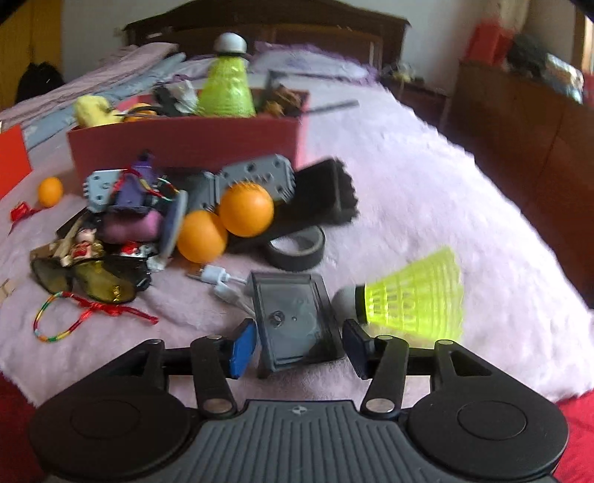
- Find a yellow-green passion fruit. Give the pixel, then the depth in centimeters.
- I can't answer that: there isn't a yellow-green passion fruit in the photo.
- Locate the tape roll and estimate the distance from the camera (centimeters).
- (297, 249), 21.1 centimetres
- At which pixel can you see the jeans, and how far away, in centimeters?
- No jeans in view, so I can't say.
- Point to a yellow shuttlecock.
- (411, 296)
